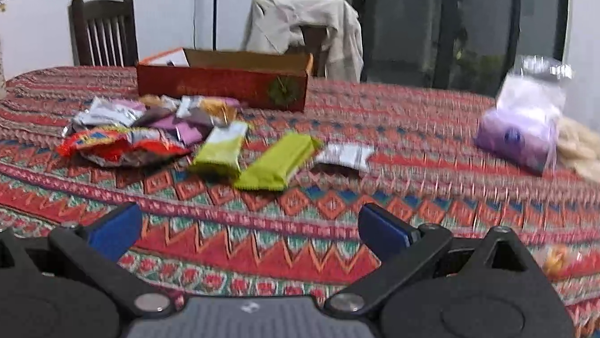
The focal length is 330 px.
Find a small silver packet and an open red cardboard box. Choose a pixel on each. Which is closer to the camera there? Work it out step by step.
Small silver packet: at (343, 156), depth ≈ 37.9 cm
Open red cardboard box: at (224, 82), depth ≈ 58.1 cm
Comparison: 37.9 < 58.1
Closer: small silver packet
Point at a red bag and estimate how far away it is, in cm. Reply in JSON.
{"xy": [117, 145], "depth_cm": 35.9}
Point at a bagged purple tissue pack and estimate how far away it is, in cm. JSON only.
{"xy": [518, 126], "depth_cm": 38.3}
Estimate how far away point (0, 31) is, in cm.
69.9
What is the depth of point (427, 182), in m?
0.35
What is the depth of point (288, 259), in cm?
24.0
